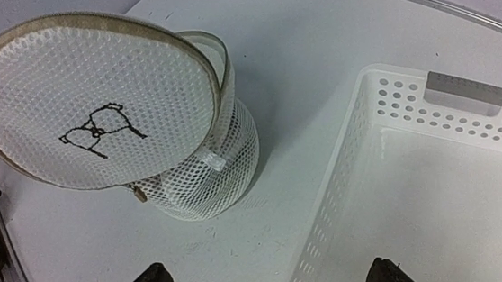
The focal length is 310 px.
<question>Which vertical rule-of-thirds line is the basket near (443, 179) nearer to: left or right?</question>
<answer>right</answer>
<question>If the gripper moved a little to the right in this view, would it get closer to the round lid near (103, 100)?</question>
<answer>no</answer>
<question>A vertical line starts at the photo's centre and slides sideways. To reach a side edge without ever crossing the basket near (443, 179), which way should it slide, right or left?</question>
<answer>left</answer>
